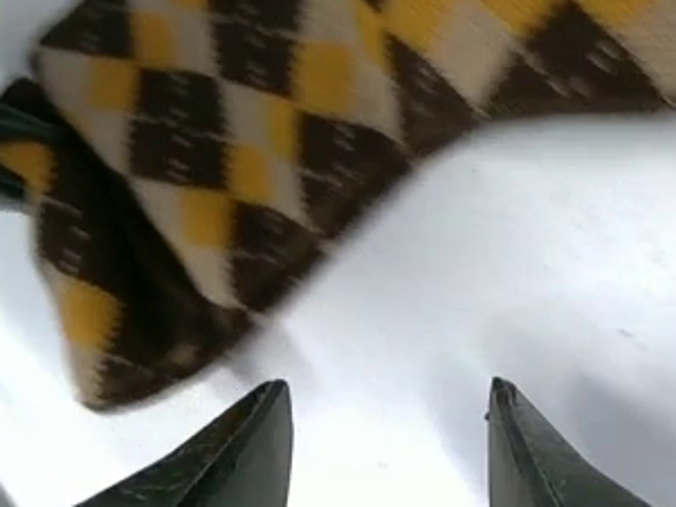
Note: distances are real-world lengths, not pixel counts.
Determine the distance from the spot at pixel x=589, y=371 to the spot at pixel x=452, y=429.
That's roughly 3.6 centimetres.
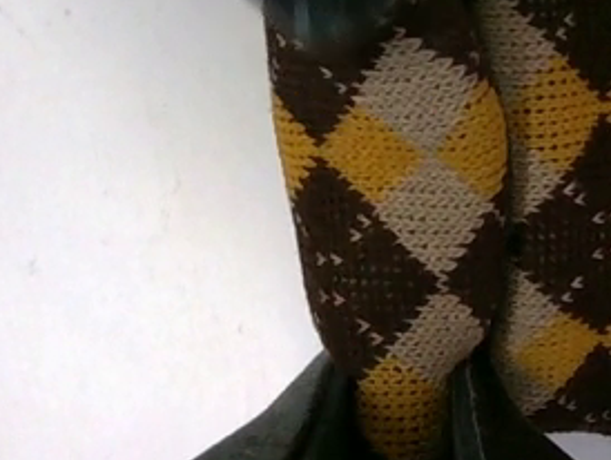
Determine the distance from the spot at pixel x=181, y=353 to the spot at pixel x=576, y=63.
That's roughly 10.5 centimetres.
